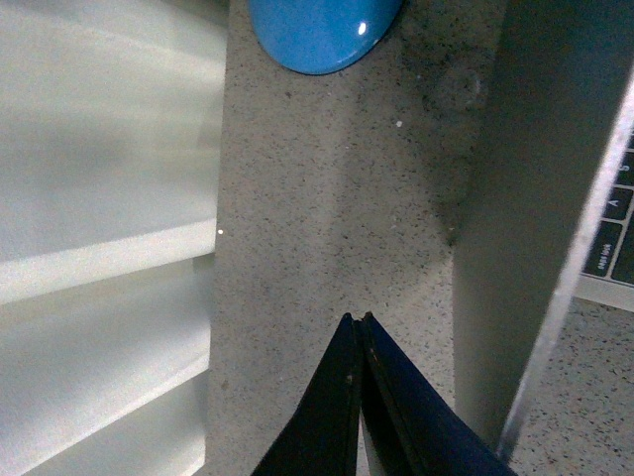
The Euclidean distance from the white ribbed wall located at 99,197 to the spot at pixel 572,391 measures 356 millimetres.
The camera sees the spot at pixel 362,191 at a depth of 301 millimetres.
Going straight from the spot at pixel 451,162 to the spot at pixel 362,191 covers 69 millimetres.
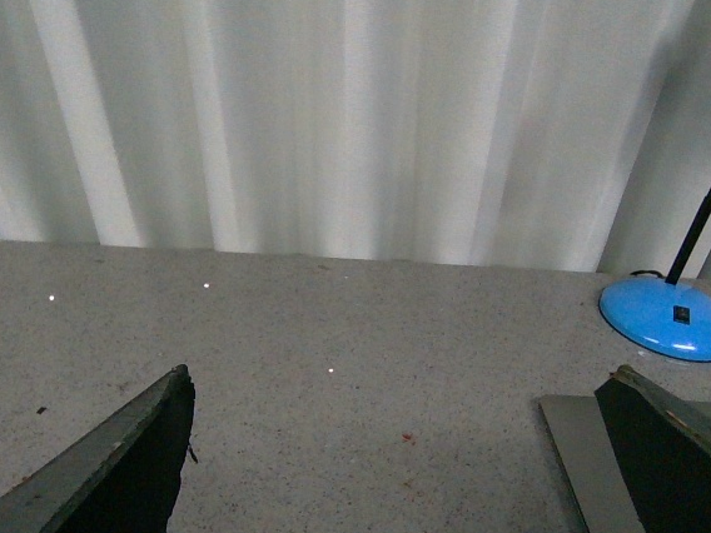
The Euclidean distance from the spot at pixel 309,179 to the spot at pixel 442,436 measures 339 millimetres.
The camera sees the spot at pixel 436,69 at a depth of 532 millimetres.
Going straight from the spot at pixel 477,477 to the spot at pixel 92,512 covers 350 millimetres.
